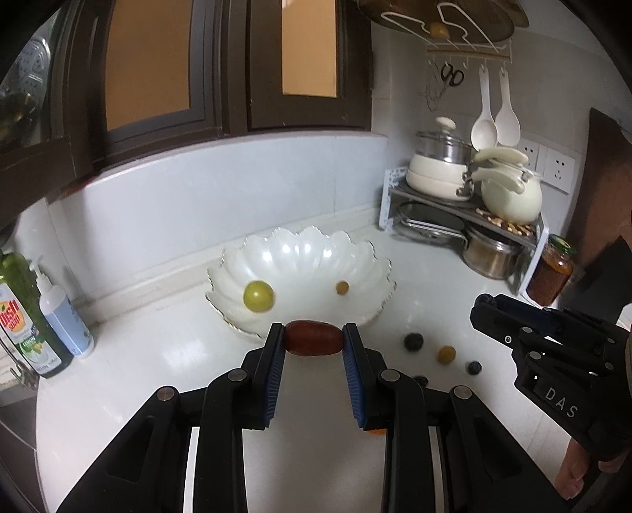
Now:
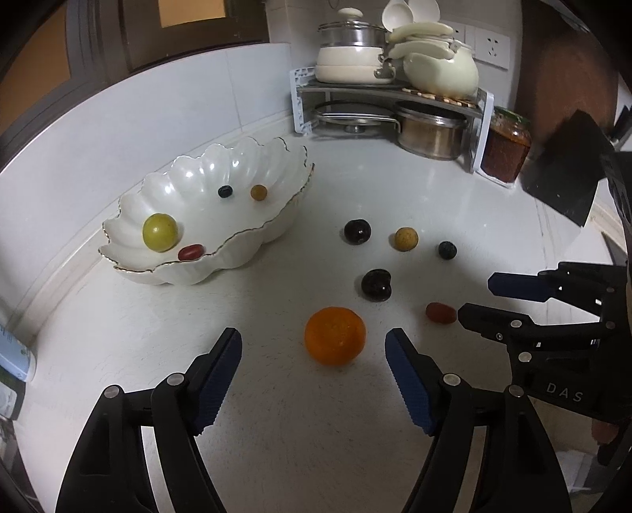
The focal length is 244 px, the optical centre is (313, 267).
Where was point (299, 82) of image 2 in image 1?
[391, 182]
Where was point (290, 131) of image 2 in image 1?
[374, 223]
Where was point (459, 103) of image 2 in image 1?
[519, 232]
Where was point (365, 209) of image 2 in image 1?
[423, 321]
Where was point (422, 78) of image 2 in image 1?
[495, 202]
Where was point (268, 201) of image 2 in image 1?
[348, 297]
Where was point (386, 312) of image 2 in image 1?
hidden
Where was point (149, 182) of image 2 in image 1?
[251, 244]
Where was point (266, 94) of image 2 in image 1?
[360, 185]
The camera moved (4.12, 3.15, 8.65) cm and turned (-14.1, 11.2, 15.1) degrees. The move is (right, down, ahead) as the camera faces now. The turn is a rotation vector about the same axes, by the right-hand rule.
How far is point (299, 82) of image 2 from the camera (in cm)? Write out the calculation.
In image 1: (391, 182)
Lens distortion: too large to triangulate
Estimated depth: about 40.9 cm
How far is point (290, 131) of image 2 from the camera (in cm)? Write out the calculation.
In image 1: (374, 223)
Lens distortion: too large to triangulate
Estimated depth: about 53.7 cm
